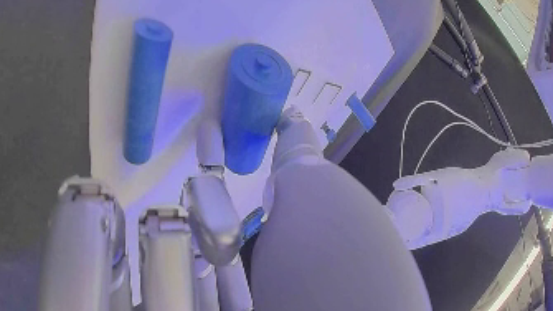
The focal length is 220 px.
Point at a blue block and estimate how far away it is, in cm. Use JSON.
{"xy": [152, 38], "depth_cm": 6.1}
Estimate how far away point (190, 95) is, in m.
0.105
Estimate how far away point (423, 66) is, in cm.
56.4
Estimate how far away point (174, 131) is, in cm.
11.4
